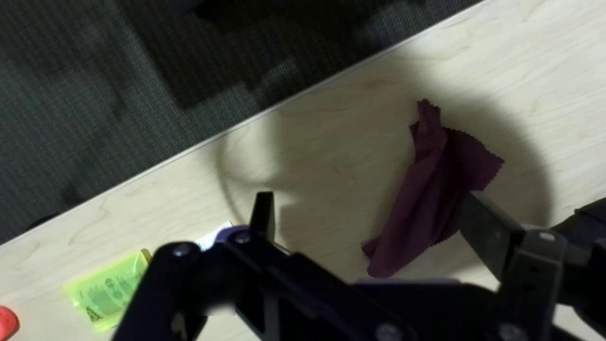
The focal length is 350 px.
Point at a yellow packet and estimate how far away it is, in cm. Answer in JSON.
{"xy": [100, 292], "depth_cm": 33.9}
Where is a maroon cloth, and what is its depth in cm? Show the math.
Location: (455, 167)
Edges: (369, 264), (461, 131)
Apparent size = sqrt((461 - 369)**2 + (264 - 131)**2) = 162 px
Real size ~ 14.6 cm
Distance = focal length * real size / apparent size = 350 * 14.6 / 162 = 31.5 cm
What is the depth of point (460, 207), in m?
0.31
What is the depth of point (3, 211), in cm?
120.4
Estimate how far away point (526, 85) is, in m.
0.29
